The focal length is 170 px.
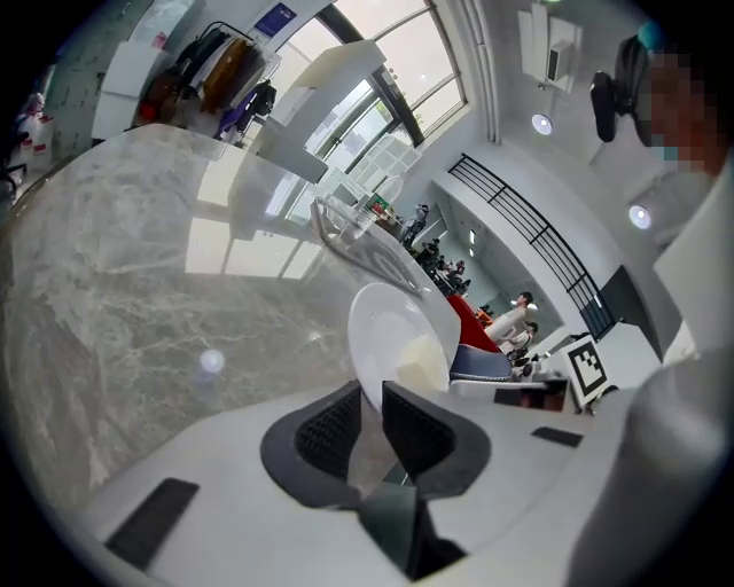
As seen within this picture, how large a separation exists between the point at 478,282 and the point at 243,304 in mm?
6999

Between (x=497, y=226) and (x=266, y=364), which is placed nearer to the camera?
(x=266, y=364)

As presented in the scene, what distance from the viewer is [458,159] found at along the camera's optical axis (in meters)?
3.951

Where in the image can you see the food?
[420, 364]

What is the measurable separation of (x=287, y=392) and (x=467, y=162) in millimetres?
6097

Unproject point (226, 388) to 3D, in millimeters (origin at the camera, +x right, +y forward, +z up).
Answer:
(-82, 76, -55)

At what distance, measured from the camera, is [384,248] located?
59.4cm

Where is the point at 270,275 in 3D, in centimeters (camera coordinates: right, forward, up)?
(-9.6, 15.7, 1.8)

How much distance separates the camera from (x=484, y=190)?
3.693 metres

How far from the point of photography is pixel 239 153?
290mm

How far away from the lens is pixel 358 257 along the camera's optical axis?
0.350 m

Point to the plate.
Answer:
(383, 344)

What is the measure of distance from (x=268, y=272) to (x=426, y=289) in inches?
23.40

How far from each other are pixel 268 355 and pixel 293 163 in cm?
186.7

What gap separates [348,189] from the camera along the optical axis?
2671mm

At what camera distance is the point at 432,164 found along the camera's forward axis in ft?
12.486

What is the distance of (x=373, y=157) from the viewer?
2.744m

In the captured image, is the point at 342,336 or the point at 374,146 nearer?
the point at 342,336

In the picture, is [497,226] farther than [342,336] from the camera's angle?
Yes
